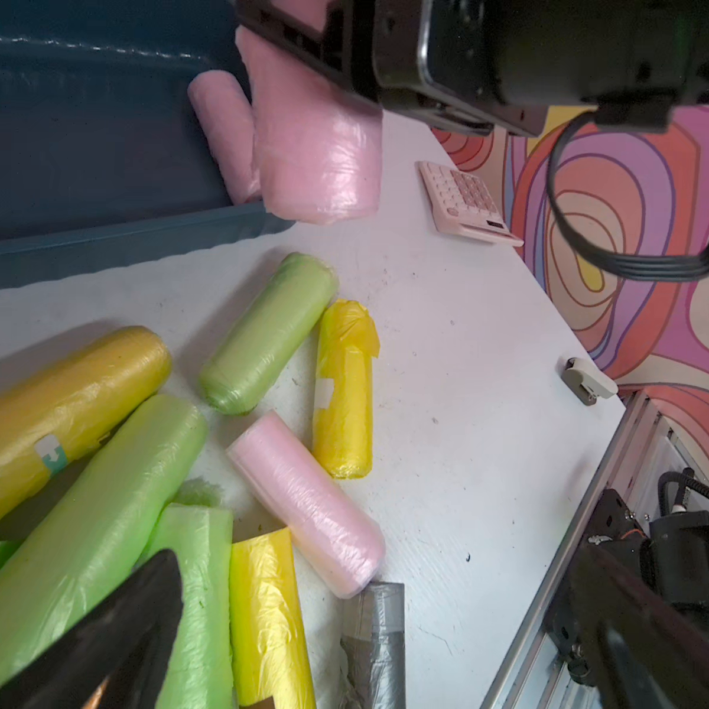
Can you tell if your hand is to the left of the dark teal storage box seen at (6, 151)?

no

Which way across the photo must the dark teal storage box seen at (6, 151) be dragged so that it reaches the light green roll seen at (195, 530)? Answer right or left.

right

To get to the dark teal storage box seen at (6, 151), what vertical direction in the photo does the light green roll seen at (195, 530) need to move in?

up

After the gripper moves 5 cm in its pointing direction, are the fingertips short of the point level with the light green roll seen at (195, 530)?

yes

Would the gripper fingertips undershoot the dark teal storage box seen at (6, 151) given a forward move of 20 cm?

yes

